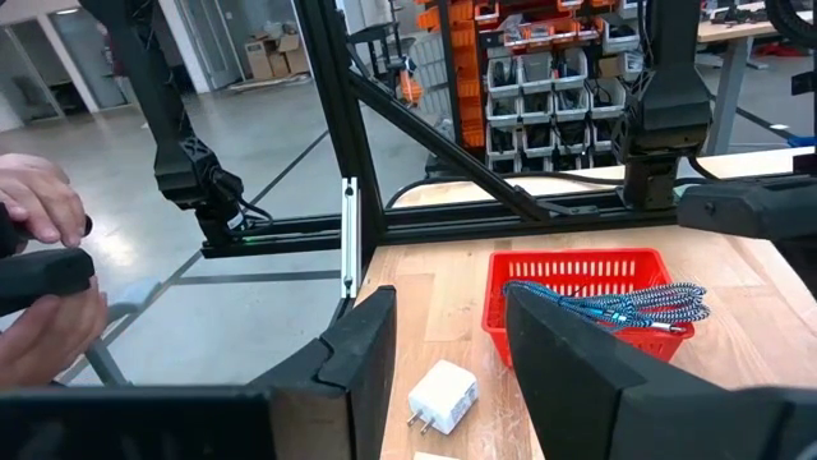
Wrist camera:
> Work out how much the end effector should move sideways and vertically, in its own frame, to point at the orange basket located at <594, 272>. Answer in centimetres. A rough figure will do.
right: 17 centimetres; down: 12 centimetres
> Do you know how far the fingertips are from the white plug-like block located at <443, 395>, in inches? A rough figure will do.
~9 inches
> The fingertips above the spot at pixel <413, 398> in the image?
yes
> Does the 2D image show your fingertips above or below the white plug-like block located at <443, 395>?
above
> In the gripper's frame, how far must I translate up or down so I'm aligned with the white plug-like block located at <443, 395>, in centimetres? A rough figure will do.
down: 18 centimetres
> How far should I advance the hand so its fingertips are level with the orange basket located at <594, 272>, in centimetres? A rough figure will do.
~27 centimetres
